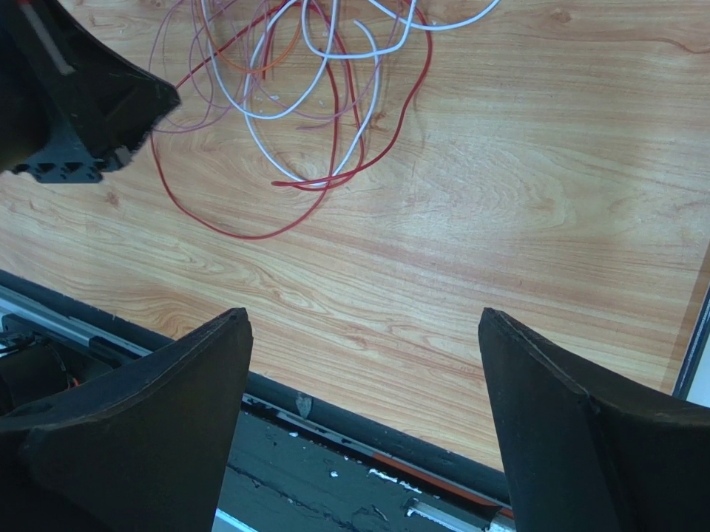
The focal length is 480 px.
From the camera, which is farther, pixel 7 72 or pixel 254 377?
pixel 254 377

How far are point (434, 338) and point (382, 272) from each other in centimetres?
5.3

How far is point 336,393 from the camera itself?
351 mm

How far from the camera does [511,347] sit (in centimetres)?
11.4

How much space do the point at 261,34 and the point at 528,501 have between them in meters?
0.303

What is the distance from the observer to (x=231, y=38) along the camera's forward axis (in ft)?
1.046

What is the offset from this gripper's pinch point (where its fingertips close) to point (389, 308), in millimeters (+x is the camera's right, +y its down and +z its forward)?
(20, 11, 161)

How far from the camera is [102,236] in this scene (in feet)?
1.452

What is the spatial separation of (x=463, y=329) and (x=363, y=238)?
8.5cm

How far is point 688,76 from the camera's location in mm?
206

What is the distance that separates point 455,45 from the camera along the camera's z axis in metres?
0.251

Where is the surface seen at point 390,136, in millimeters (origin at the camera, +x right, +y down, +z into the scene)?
(21, -77, 282)

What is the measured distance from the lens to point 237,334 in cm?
13.5

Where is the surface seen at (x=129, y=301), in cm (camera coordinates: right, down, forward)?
(-21.0, 3.3, 44.7)

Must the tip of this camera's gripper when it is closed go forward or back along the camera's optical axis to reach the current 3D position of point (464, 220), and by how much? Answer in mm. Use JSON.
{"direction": "forward", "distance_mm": 123}

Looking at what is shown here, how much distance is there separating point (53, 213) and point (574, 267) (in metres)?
0.472

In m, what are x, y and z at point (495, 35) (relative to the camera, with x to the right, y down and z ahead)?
(0.072, -0.118, 0.240)

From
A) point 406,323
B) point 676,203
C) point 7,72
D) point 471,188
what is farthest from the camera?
point 406,323

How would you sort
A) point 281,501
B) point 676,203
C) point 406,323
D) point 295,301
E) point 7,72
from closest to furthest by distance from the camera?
point 7,72, point 676,203, point 406,323, point 295,301, point 281,501

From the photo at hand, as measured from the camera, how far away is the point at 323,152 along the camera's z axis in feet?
1.007

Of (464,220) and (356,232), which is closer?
(464,220)

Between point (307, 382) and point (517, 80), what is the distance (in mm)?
250

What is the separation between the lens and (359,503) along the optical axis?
1.191ft

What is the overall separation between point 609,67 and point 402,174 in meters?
0.118

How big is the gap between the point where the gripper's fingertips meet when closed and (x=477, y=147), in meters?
0.151

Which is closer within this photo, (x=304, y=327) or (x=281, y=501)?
(x=304, y=327)

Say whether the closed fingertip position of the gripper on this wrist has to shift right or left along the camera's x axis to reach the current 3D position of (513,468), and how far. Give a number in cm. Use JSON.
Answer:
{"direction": "right", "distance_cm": 3.5}
